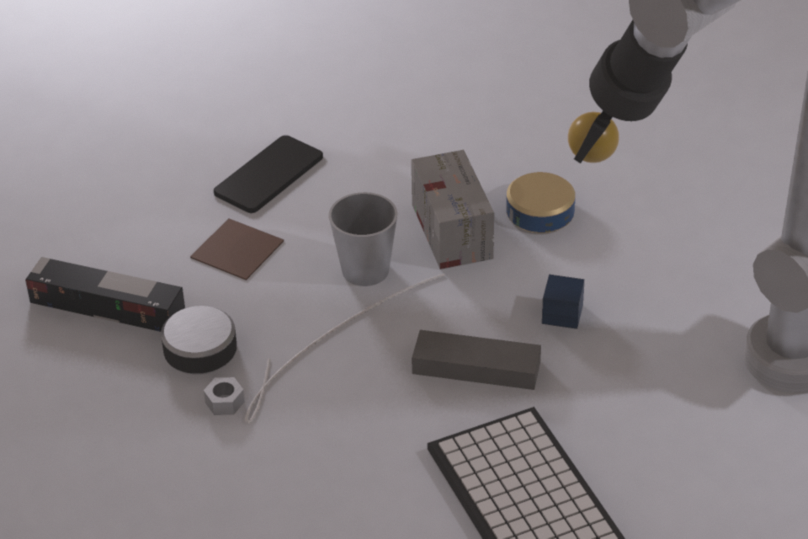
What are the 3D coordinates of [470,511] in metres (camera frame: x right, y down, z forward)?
(0.069, 0.253, 1.950)

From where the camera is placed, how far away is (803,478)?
1.991 meters

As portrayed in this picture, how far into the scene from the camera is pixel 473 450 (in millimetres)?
2008

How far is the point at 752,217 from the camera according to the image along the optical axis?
7.585ft

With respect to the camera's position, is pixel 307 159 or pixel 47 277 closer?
pixel 47 277

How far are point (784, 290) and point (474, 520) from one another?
0.416 m

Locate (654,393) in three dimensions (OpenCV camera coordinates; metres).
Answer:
(0.281, 0.139, 2.090)

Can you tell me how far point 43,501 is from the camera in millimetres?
1989

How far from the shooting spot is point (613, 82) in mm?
2029

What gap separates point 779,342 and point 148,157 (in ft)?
2.822

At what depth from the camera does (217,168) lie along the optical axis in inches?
94.68

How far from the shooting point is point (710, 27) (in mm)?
2620

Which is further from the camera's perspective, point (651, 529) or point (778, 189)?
point (778, 189)

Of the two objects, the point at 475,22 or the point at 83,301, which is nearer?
the point at 83,301

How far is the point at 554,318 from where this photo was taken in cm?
216.6

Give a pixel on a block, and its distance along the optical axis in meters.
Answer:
(563, 301), 2.145 meters

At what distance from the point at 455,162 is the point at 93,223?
1.505ft

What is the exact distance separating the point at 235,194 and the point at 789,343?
0.725 m
